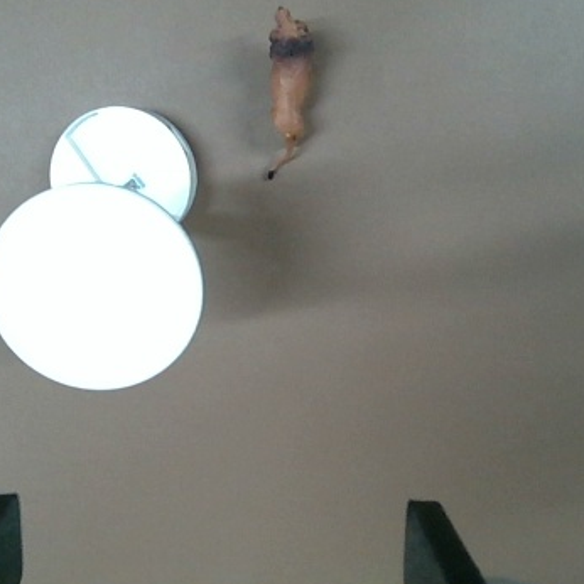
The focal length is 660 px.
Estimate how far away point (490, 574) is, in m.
0.65
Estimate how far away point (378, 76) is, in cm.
54.2
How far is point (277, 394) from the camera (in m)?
0.62
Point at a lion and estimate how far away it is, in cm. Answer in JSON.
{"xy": [291, 81], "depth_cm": 48.9}
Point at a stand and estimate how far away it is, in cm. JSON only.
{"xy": [93, 286], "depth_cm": 35.5}
